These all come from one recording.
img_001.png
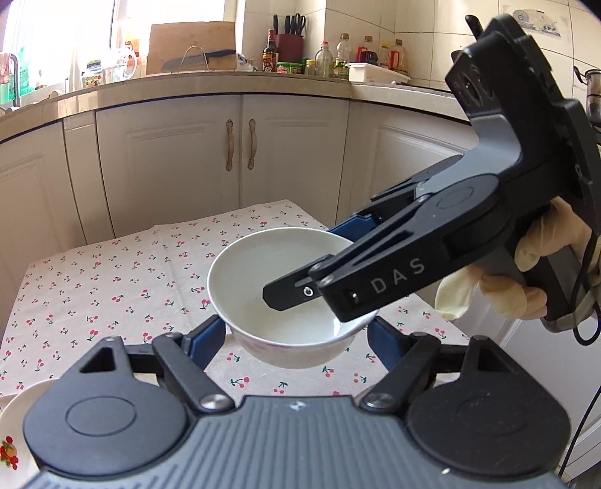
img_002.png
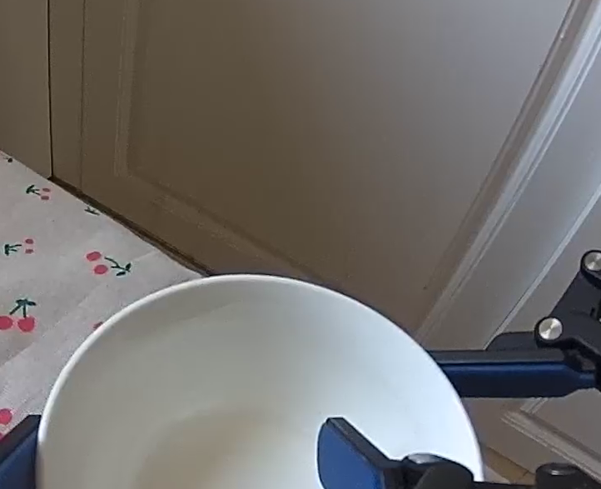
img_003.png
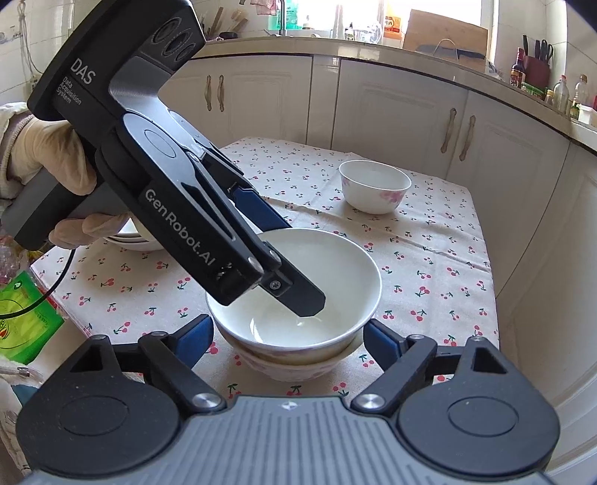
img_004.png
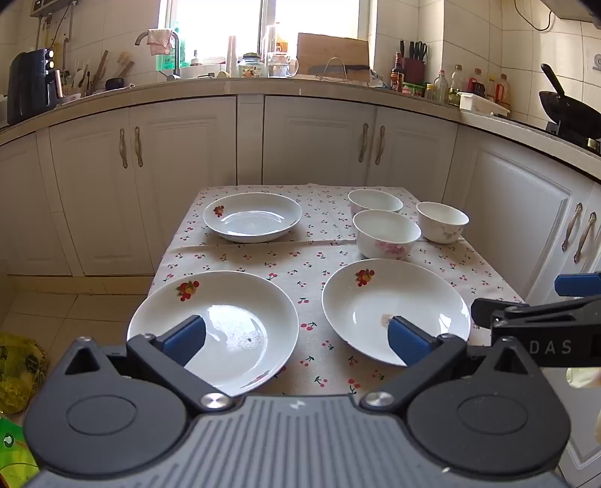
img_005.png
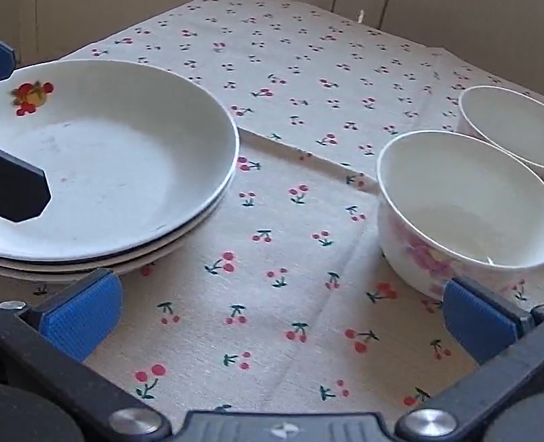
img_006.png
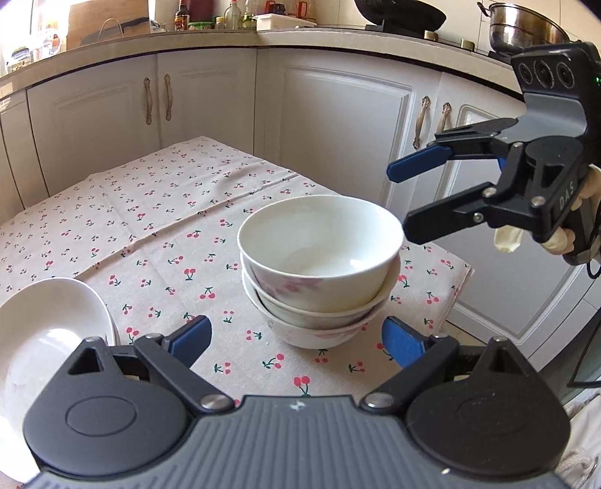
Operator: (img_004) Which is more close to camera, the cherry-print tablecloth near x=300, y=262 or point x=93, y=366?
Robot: That would be point x=93, y=366.
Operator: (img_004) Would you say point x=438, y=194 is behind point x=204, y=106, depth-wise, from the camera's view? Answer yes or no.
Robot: Yes
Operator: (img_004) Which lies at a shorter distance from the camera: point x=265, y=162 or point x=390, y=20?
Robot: Point x=265, y=162 is closer.
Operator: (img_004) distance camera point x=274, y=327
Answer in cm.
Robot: The depth is 28.9 centimetres.
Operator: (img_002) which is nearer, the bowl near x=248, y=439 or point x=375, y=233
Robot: The bowl near x=248, y=439, it seems.
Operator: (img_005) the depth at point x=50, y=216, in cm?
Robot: 25.4 centimetres from the camera.
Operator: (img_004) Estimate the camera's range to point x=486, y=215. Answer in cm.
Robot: Maybe 84.4 centimetres.
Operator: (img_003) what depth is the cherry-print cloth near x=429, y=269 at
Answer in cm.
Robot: Roughly 29.7 centimetres from the viewpoint.
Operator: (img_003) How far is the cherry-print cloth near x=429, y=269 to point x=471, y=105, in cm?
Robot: ~61.3 centimetres
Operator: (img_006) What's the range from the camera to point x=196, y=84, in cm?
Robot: Estimated at 70.8 centimetres.
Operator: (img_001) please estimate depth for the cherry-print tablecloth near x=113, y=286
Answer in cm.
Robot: About 32.9 centimetres.
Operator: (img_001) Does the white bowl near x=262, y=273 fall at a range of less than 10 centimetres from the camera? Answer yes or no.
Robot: No
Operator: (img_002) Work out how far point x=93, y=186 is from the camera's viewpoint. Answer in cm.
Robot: The depth is 86.5 centimetres.
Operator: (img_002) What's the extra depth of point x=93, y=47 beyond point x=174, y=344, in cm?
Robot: by 54.8 centimetres
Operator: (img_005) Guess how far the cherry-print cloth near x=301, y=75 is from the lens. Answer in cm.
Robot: Maybe 43.8 centimetres.
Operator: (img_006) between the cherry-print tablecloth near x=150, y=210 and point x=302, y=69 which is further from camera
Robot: Probably point x=302, y=69.
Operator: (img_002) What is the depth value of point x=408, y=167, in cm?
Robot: Depth: 60.5 centimetres.
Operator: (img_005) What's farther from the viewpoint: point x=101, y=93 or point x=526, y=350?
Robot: Point x=101, y=93 is more distant.
